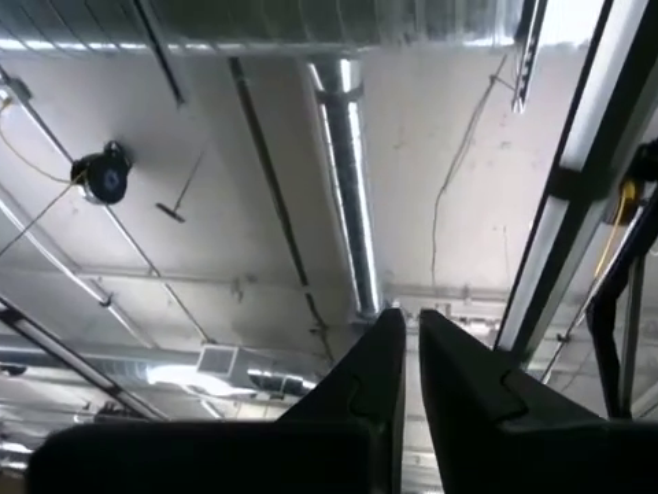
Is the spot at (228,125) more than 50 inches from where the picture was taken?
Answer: Yes
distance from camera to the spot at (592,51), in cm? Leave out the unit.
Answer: 102.5
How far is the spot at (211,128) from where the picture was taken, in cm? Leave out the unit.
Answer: 262.2
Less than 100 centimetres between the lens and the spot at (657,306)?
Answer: No
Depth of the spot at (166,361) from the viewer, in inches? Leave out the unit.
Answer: 187.0
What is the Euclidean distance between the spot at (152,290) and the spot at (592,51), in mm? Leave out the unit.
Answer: 3924
